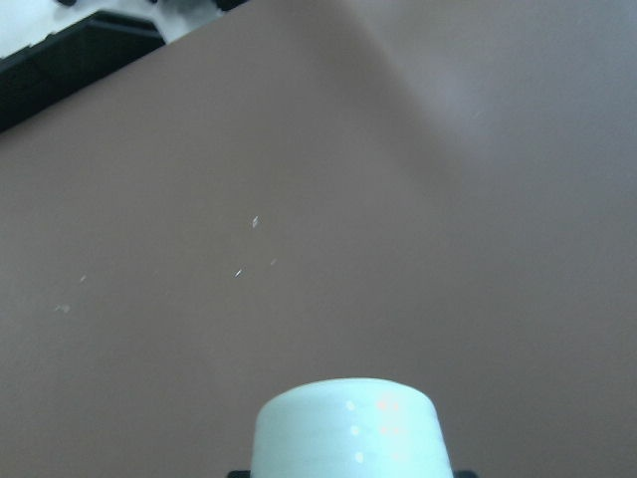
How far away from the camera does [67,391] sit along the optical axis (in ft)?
1.15

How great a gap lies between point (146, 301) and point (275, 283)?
0.10m

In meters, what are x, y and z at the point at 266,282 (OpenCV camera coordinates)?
(-0.041, 0.031, 0.357)

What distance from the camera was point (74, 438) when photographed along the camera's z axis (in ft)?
1.11

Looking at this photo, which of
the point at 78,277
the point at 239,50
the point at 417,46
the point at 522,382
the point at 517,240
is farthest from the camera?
the point at 239,50

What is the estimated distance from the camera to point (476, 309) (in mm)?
329

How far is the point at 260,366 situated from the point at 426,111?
0.24m

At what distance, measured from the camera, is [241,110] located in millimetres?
414

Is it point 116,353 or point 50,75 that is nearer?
point 116,353

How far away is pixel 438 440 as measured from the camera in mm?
128

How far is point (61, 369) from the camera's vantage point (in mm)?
356

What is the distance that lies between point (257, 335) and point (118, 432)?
0.396 feet

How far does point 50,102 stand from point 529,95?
42.8 cm

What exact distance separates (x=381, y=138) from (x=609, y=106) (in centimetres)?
18.1

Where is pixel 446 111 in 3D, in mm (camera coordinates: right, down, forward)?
(106, -109, 385)

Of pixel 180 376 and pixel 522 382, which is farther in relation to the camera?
pixel 180 376

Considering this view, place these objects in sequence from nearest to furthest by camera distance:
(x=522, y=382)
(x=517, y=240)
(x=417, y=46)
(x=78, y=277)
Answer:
(x=522, y=382) < (x=517, y=240) < (x=78, y=277) < (x=417, y=46)

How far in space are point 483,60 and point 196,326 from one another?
0.32m

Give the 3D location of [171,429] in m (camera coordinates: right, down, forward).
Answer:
(-0.105, 0.134, 0.330)

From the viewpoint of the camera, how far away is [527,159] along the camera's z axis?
1.183 feet

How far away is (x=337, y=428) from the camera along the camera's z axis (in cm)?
11.7

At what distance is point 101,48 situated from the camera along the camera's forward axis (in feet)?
1.35

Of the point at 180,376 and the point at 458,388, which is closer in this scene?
the point at 458,388
